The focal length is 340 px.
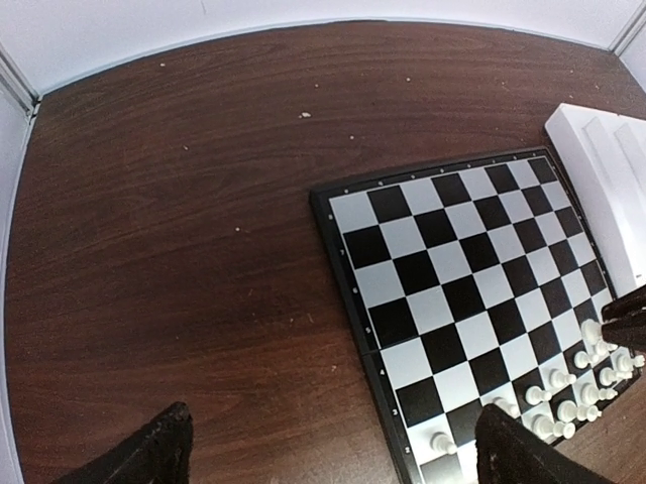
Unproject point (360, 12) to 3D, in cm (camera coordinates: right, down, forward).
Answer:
(4.3, -35.3, 41.5)

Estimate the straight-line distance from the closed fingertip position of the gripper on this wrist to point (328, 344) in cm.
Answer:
16.5

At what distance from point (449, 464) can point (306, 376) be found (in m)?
0.132

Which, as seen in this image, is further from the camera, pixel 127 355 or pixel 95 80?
pixel 95 80

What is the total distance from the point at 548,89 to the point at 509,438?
513mm

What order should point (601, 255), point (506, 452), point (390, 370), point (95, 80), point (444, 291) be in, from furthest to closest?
1. point (95, 80)
2. point (601, 255)
3. point (444, 291)
4. point (390, 370)
5. point (506, 452)

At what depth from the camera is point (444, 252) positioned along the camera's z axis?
0.894 ft

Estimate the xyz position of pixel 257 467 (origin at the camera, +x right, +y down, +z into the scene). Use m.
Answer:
(-0.056, 0.164, 0.220)

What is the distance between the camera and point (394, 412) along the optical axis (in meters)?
0.227

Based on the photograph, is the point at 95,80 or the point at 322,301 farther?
the point at 95,80

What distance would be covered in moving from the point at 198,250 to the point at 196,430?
0.149 meters

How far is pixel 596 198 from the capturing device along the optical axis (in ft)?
0.978

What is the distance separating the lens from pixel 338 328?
0.262 metres

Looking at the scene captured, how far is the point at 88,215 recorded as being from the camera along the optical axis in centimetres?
27.9

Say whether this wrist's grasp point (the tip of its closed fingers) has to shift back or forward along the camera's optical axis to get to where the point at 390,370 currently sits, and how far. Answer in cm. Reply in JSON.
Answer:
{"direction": "forward", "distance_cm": 14.4}

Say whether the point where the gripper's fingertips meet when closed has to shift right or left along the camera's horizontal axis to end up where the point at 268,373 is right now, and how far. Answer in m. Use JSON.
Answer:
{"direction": "left", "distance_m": 0.049}

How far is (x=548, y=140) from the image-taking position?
1.162 feet

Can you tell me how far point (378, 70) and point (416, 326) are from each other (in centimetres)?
30.0

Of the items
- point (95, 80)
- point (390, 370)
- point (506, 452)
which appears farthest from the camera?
point (95, 80)

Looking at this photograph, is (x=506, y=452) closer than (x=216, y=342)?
Yes

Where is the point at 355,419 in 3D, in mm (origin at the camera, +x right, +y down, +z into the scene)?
(18, 129, 238)

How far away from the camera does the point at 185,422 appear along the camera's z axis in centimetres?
8.9

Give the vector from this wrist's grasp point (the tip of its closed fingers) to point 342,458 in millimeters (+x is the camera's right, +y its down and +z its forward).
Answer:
(7, 104, 134)

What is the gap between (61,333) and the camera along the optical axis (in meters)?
0.238

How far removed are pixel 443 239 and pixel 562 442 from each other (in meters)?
0.229

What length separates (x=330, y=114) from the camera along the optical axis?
1.100 feet

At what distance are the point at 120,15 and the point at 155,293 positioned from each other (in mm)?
378
